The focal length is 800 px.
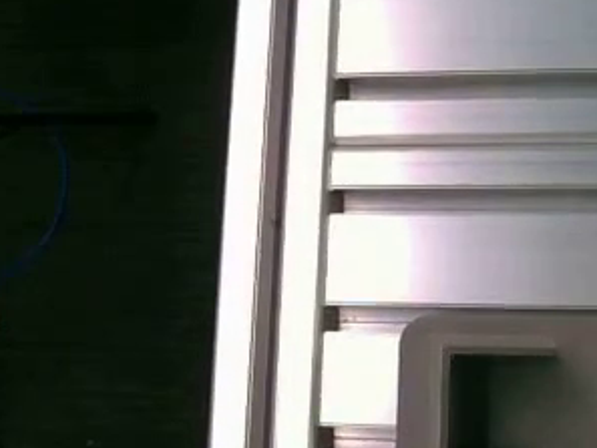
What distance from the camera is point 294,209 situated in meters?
0.26

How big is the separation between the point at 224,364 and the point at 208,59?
34.76 inches

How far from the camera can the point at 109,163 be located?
42.87 inches

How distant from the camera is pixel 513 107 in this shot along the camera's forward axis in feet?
0.83

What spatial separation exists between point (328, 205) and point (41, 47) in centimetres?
97.9

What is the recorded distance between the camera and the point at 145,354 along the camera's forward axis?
1.03 m

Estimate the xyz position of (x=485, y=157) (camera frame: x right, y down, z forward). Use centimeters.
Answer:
(6.0, -2.1, 25.3)

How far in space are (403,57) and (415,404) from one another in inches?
4.42

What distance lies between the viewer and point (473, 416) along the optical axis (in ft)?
0.77

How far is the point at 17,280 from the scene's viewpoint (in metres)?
1.08

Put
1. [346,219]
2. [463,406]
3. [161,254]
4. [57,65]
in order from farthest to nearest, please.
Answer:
[57,65] > [161,254] > [346,219] > [463,406]

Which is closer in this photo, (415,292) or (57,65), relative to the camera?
(415,292)

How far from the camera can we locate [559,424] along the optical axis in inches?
9.02

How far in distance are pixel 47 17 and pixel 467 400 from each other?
3.441ft

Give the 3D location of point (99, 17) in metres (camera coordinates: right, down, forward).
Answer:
(-0.263, -0.276, 1.138)

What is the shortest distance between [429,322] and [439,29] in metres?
0.10

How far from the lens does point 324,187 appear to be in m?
0.26

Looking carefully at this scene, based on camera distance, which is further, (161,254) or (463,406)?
(161,254)

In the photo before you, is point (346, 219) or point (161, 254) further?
point (161, 254)

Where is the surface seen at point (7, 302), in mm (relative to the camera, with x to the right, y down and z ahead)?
(-372, 103, 1078)

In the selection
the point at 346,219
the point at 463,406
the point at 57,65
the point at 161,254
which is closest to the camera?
the point at 463,406

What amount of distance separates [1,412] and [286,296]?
0.91 meters

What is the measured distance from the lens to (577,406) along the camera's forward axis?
22.9cm
